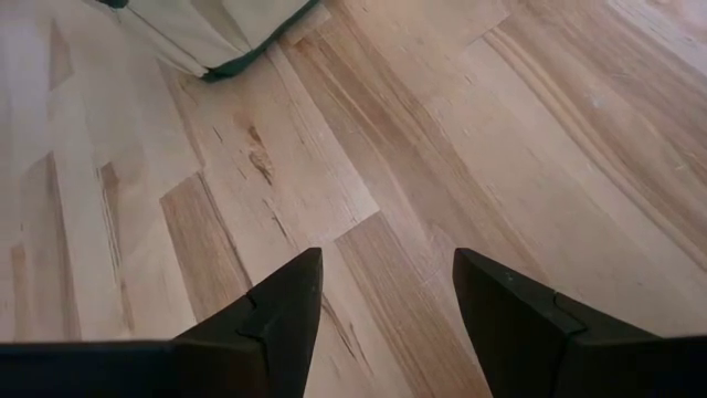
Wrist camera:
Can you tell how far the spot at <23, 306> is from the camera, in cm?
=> Somewhere near 27.3 cm.
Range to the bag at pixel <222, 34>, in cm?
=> Looks like 23.3 cm.
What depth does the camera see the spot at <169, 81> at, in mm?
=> It's 294 mm away.
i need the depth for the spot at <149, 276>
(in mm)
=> I'd say 241 mm.
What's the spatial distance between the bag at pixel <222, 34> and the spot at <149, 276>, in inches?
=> It's about 6.7 in.
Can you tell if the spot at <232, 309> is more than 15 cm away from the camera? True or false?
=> false
